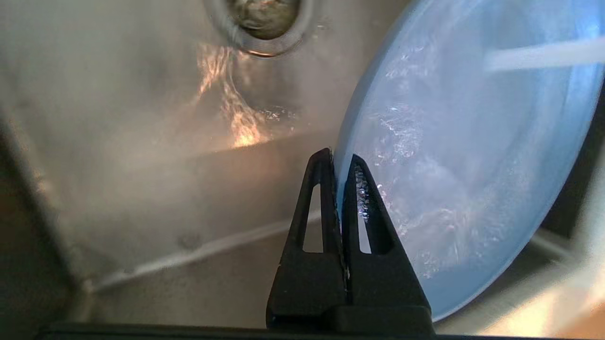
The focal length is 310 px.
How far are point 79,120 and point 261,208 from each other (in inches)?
8.07

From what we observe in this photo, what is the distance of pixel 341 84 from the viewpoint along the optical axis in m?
0.380

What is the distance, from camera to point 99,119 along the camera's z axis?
27.4cm

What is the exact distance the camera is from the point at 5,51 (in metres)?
0.231

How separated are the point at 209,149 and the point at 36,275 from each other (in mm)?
178

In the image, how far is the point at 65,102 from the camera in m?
0.258

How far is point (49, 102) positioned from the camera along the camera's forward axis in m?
0.253

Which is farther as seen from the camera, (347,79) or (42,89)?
(347,79)

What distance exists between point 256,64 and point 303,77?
0.057m

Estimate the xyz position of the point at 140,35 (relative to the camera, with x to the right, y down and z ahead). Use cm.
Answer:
(-14.3, -12.1, 26.7)

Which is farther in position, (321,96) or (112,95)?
(321,96)

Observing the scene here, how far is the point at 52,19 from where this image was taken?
23.7cm

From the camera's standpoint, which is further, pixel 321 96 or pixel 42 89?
pixel 321 96

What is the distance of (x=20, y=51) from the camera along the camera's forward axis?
0.235m

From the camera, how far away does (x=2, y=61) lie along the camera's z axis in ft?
0.760

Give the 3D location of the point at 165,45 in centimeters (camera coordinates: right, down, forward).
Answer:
(-12.6, -11.8, 27.8)
